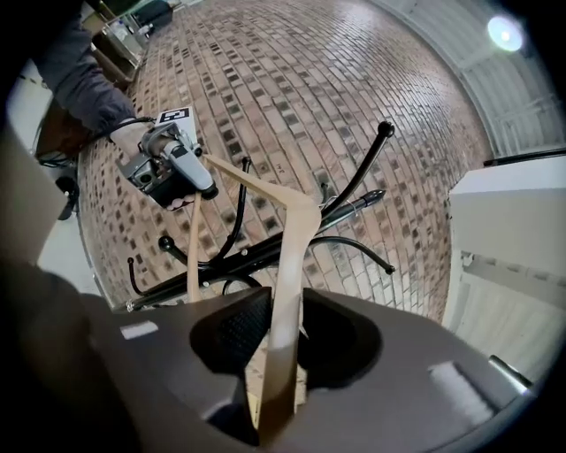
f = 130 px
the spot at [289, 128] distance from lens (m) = 0.44
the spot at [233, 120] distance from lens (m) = 0.43
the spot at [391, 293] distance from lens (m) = 0.52
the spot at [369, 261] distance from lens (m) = 0.50
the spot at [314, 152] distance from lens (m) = 0.45
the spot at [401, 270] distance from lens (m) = 0.51
